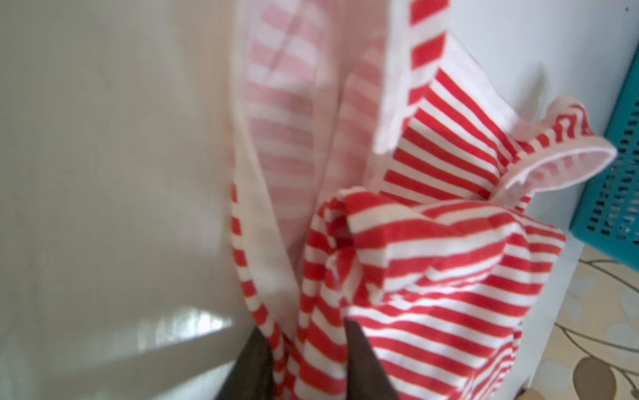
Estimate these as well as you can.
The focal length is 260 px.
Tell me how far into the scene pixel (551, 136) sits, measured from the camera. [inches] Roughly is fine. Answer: Depth: 6 inches.
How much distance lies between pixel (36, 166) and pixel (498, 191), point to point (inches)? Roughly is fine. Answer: I'd say 7 inches.
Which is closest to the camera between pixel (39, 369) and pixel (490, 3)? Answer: Pixel (39, 369).
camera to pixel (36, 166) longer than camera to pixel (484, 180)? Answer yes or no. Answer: no
